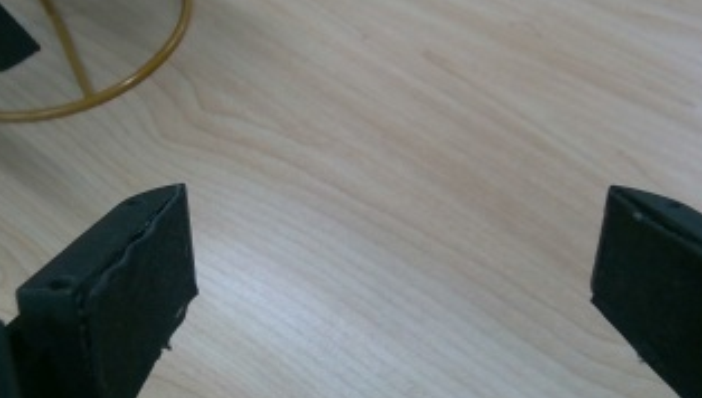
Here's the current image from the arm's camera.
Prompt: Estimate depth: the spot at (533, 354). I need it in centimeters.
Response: 19.9

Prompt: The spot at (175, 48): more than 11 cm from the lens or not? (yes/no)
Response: Yes

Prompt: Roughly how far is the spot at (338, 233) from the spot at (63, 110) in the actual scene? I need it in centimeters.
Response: 15.4

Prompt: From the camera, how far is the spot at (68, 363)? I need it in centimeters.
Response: 6.2

